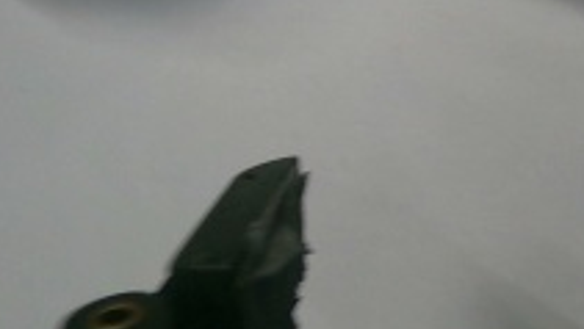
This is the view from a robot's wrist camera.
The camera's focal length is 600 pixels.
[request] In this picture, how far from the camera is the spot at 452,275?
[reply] Around 147 millimeters.
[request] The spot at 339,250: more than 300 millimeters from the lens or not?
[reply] Nope.
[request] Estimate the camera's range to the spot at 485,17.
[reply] Around 189 millimeters.
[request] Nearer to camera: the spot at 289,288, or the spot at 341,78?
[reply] The spot at 289,288.
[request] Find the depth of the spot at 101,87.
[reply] Around 228 millimeters.
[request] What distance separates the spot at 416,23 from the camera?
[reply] Around 197 millimeters.
